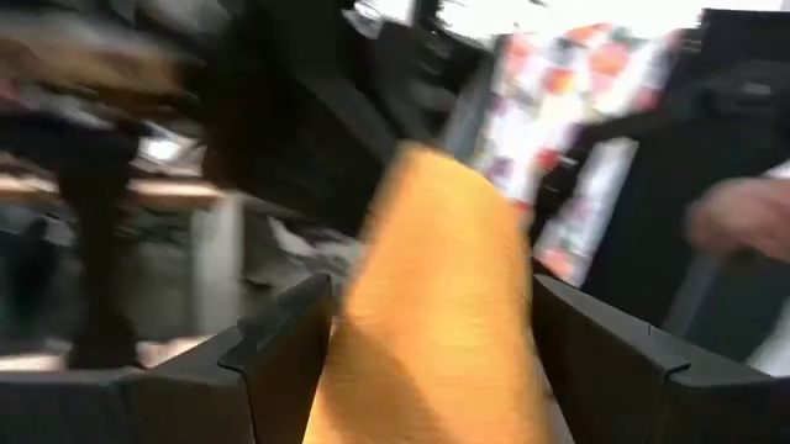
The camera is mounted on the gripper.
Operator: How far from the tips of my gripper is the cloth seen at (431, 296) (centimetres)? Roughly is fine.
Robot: Roughly 2 centimetres.
